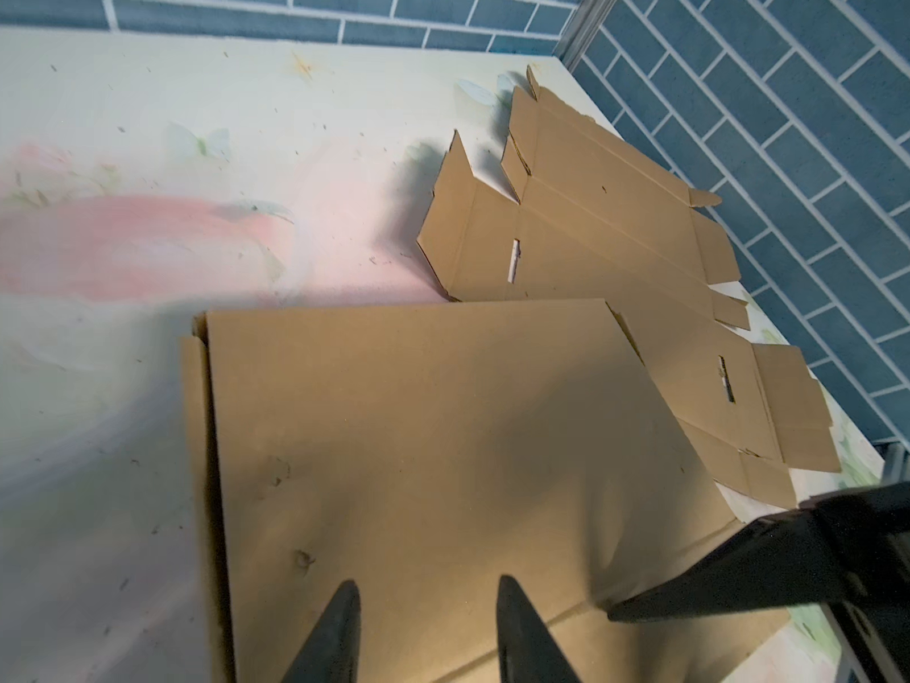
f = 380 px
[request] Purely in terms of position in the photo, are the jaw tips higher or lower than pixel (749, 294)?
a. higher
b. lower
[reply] b. lower
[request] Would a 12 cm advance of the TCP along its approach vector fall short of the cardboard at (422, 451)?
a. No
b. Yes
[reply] a. No
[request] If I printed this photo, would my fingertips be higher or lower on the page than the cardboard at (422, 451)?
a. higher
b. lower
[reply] b. lower
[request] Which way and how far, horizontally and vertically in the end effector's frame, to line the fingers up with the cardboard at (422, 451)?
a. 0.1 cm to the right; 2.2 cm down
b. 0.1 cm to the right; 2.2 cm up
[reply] a. 0.1 cm to the right; 2.2 cm down
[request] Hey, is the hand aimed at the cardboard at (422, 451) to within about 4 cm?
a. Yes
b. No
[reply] a. Yes
